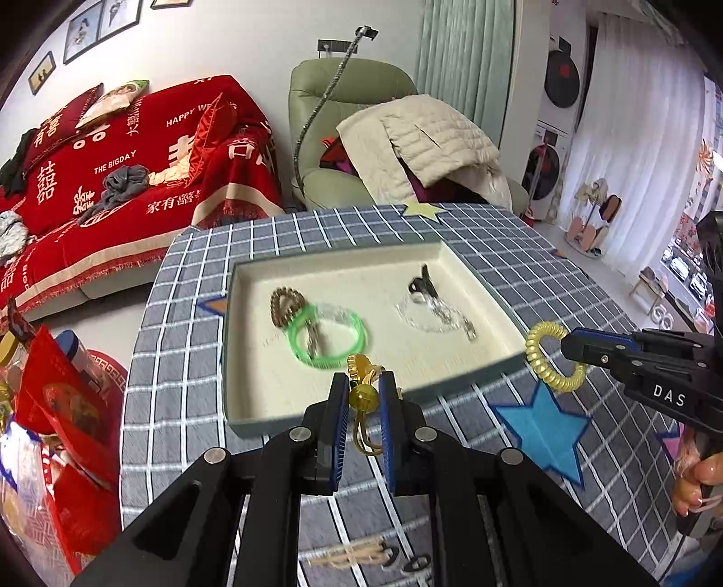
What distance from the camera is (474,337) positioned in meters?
0.298

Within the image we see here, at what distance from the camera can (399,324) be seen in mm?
304

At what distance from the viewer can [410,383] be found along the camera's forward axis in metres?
0.252

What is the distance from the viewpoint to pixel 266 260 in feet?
1.085

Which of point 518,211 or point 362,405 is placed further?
point 518,211

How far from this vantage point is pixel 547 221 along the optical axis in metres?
2.127

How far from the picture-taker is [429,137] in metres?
0.683

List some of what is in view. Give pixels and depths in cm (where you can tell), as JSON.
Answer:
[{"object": "green bangle", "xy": [328, 337]}, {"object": "green armchair", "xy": [344, 104], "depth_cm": 107.8}, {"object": "red sofa", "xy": [83, 180]}, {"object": "braided cord", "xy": [350, 553]}, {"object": "tray", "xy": [235, 343], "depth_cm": 25.7}, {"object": "tabletop", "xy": [181, 361], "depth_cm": 24.5}]

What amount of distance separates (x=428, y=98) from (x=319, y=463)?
3.859 feet

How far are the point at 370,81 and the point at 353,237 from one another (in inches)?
47.91

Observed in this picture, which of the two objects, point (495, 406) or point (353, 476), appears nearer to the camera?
point (353, 476)

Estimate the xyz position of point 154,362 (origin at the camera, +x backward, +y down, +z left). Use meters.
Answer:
(-0.237, 0.059, 0.229)

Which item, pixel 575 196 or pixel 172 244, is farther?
pixel 575 196

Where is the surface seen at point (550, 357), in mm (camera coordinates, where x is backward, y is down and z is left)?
(-282, 59, -227)

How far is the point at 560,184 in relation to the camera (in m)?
1.858

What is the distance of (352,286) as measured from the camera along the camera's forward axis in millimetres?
348

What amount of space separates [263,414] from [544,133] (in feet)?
7.608

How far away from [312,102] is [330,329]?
1.200 meters
